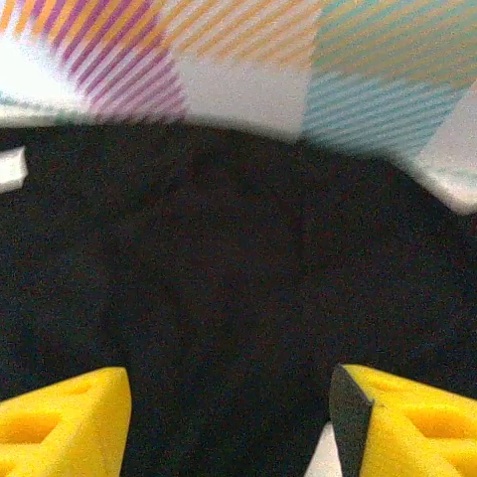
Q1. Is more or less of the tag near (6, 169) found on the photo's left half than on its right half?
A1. more

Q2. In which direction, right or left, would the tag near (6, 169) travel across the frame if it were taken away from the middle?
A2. left

